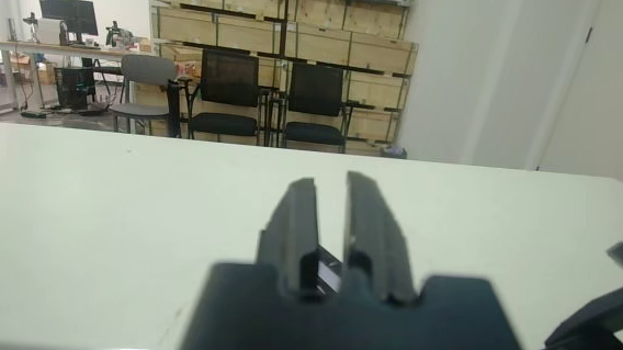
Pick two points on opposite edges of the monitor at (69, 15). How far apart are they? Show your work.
Physical size ≈ 45.8 cm
Endpoints: (42, 12), (94, 18)
Apparent size = √((94 − 42)² + (18 − 12)²) = 52 px
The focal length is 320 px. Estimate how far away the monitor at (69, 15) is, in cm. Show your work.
Distance = focal length × physical size ÷ apparent size = 320 × 45.8 ÷ 52 = 281.8 cm
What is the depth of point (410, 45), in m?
2.592
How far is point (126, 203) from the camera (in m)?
0.360
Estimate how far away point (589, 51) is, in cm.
241.4
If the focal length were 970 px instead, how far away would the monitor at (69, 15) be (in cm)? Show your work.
Distance = focal length × physical size ÷ apparent size = 970 × 45.8 ÷ 52 = 854.3 cm
